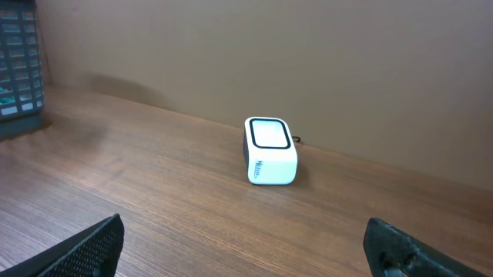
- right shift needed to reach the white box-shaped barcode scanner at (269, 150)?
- Yep
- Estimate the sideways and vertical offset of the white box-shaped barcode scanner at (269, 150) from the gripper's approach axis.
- Right by 0.044 m, down by 0.135 m
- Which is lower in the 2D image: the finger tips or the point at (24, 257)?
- The point at (24, 257)
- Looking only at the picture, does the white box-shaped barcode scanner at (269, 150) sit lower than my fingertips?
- Nope
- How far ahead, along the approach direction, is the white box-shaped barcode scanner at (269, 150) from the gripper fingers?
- 0.327 m
